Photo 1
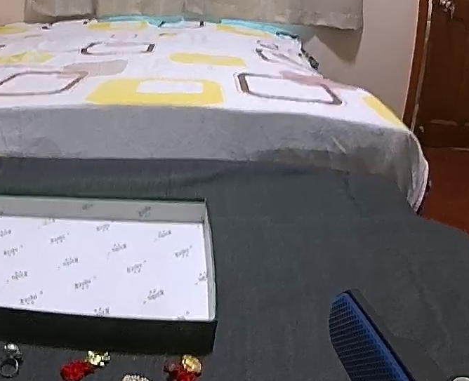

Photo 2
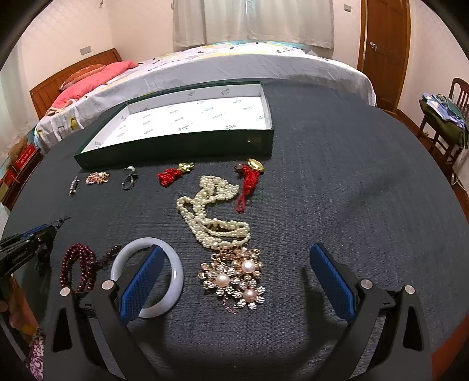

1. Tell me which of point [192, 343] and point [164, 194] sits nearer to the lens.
point [192, 343]
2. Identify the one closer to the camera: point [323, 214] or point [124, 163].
point [323, 214]
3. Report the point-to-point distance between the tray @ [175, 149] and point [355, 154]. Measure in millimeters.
232
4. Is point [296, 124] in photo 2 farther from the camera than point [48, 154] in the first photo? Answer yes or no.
No
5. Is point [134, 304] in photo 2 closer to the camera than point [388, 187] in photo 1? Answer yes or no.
Yes
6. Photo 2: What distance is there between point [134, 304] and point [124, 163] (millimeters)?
218
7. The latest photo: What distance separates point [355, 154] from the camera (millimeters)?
200
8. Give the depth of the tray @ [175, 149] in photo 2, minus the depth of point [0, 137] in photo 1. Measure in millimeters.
-502
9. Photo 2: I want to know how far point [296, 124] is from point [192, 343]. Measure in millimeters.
294
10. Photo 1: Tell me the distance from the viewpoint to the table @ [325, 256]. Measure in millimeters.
501
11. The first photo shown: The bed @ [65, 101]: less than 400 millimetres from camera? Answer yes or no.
No
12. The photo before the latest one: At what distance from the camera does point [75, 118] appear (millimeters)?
712
